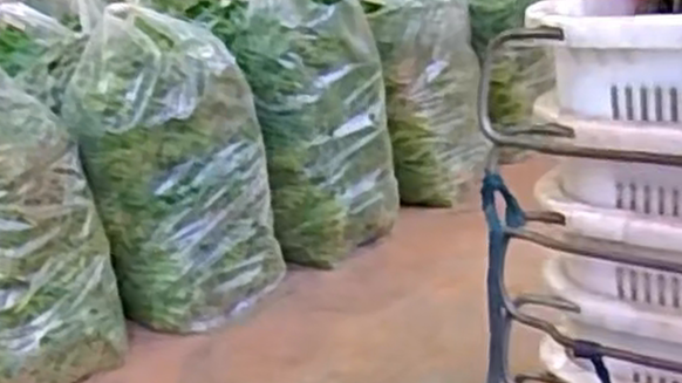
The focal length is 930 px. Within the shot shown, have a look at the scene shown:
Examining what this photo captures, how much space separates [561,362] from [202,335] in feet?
3.088

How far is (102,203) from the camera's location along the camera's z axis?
156.6cm

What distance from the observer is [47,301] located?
1470 millimetres

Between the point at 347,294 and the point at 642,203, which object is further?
the point at 347,294

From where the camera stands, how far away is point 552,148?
748 millimetres

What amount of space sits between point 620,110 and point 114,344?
1061mm

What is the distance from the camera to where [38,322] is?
1459mm

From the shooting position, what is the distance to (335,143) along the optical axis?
1.806 metres

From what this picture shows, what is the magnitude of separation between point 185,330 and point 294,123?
17.02 inches

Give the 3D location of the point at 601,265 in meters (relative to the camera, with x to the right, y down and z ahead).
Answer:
(0.217, 0.062, 0.789)

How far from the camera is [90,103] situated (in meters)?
1.520

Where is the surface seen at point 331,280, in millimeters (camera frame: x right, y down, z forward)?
(-20, 177, 1849)

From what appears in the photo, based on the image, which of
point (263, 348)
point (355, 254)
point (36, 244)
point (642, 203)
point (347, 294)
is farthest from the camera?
point (355, 254)

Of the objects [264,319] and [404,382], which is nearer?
[404,382]

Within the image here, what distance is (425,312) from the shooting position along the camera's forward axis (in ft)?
5.470

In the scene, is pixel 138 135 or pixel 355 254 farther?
pixel 355 254

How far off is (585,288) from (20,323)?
0.971 meters

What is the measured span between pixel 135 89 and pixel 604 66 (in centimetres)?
96.7

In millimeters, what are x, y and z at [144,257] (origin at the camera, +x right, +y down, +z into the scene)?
(-340, 114, 1599)

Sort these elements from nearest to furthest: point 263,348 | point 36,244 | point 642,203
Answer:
point 642,203 → point 36,244 → point 263,348

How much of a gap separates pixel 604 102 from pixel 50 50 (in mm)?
1215

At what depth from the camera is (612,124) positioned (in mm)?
721

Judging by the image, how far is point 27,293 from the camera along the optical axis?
1447 millimetres
